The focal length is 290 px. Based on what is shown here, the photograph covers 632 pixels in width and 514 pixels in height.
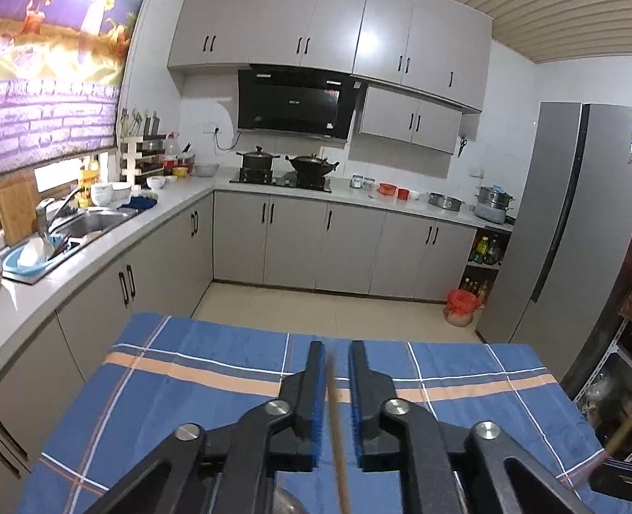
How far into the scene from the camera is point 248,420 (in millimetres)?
71

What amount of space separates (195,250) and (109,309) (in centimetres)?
91.2

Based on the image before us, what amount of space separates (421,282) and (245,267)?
136.3cm

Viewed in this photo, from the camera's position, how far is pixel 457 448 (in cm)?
6.0

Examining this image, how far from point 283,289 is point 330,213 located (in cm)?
68.8

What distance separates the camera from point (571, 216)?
3.632ft

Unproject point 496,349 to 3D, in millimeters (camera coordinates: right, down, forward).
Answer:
(370, 188, 496)

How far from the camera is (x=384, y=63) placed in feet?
5.65

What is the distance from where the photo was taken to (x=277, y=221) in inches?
78.19

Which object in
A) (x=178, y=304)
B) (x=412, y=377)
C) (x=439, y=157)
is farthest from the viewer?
(x=439, y=157)

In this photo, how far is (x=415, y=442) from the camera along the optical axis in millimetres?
60

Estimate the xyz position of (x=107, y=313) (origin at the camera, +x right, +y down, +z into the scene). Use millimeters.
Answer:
(-682, 167, 762)

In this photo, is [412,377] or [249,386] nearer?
[249,386]

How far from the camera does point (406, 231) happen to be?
2033 millimetres

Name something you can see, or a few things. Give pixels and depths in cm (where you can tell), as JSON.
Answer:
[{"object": "sink", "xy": [87, 223]}, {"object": "tall grey refrigerator", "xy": [573, 242], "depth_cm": 108.6}, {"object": "black range hood", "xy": [295, 104], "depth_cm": 199.8}, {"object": "pale wooden chopstick", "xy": [340, 452]}]

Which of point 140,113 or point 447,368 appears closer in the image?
point 447,368

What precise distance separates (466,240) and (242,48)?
221.6cm

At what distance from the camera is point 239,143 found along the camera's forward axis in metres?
2.28
